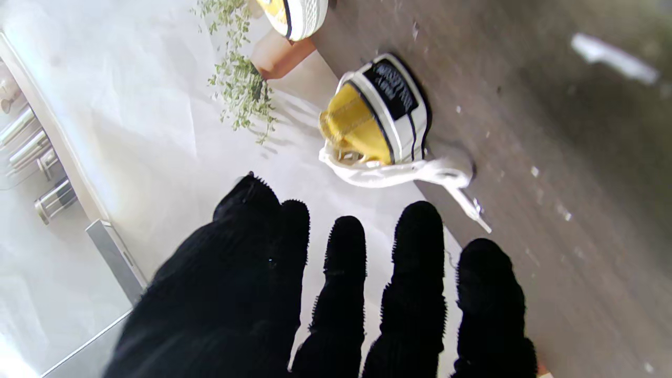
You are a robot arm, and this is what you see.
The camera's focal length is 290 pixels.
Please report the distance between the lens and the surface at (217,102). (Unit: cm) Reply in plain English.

The surface at (217,102) has a depth from the camera of 53.5 cm.

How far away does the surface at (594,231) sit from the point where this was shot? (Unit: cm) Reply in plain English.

The estimated depth of the surface at (594,231) from the camera is 10.6 cm.

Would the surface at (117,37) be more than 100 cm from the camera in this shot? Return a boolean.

False

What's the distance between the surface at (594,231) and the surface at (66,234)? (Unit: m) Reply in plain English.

The estimated distance from the surface at (66,234) to the surface at (594,231) is 0.832 m.

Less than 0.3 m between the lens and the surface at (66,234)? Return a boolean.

False

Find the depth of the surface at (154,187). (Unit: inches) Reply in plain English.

The depth of the surface at (154,187) is 22.6 in.

